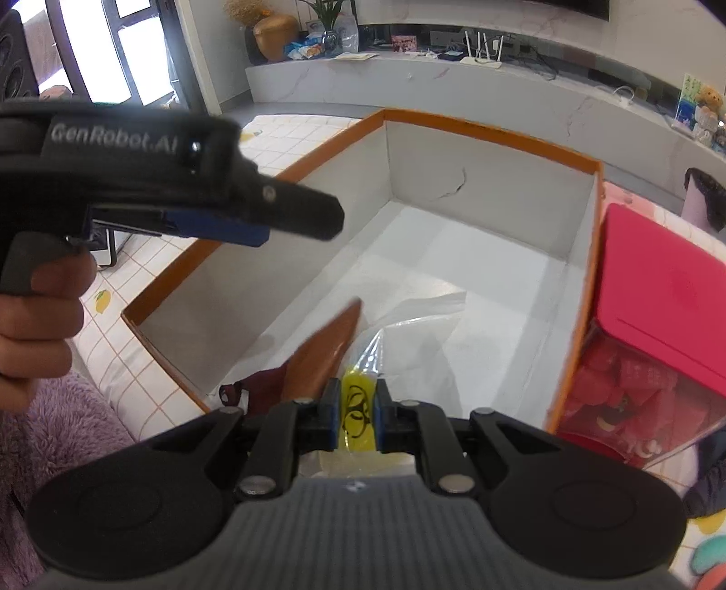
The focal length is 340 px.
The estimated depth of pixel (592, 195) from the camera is 205 mm.
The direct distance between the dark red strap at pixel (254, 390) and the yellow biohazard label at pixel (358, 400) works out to 145 mm.
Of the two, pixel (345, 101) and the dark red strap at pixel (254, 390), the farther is pixel (345, 101).
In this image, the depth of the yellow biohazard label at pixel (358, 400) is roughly 116 mm.
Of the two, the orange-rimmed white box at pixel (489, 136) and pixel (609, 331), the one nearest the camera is pixel (609, 331).
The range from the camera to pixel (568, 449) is 60 mm.
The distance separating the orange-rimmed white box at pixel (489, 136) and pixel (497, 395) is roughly 210 mm.
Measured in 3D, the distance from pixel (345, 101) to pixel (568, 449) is 2079 mm.
